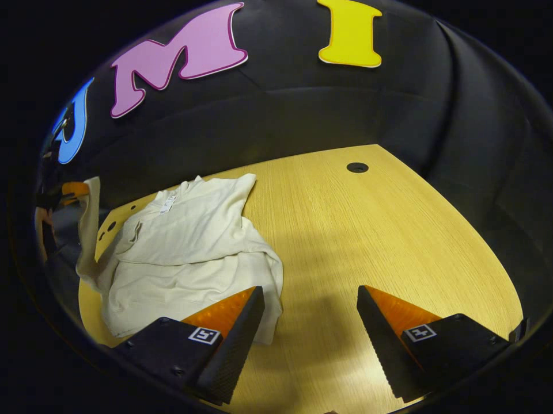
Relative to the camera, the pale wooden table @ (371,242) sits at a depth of 9.9 inches.
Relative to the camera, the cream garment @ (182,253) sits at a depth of 12.0 inches.
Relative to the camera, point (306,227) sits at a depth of 12.1 inches.
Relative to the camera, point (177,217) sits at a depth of 16.1 inches.
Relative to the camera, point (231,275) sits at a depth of 10.0 inches.
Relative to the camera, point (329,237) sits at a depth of 11.0 inches.
